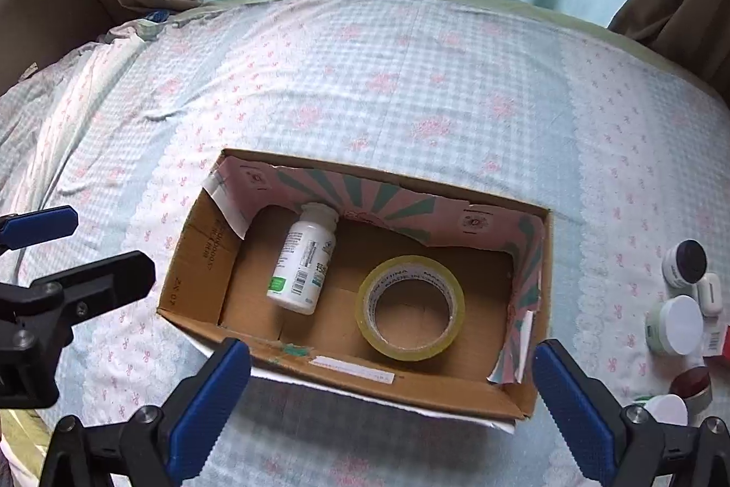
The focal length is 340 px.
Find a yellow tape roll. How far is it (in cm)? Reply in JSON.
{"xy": [410, 267], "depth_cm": 28.2}
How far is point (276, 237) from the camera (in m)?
0.334
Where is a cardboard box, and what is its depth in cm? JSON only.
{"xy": [214, 294], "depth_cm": 29.6}
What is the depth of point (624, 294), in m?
0.281
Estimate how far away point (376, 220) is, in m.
0.308
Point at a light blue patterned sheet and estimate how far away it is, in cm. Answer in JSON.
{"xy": [313, 486], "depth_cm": 25.2}
